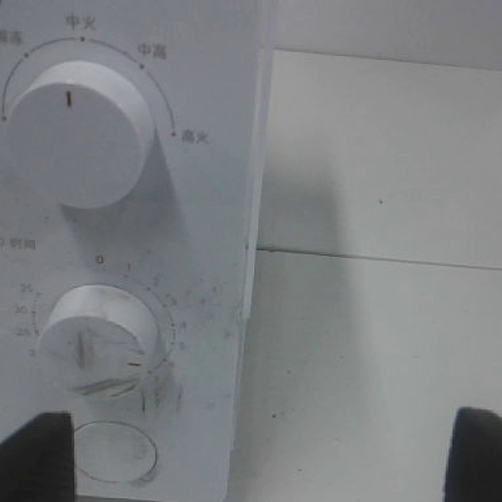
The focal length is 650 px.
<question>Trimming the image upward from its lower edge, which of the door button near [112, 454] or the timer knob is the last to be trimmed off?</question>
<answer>The timer knob.</answer>
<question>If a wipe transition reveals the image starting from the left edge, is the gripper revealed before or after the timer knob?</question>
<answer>After.</answer>
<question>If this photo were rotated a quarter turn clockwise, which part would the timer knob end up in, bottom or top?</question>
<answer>Top.</answer>
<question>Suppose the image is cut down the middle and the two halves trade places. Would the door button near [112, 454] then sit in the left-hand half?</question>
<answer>No.</answer>
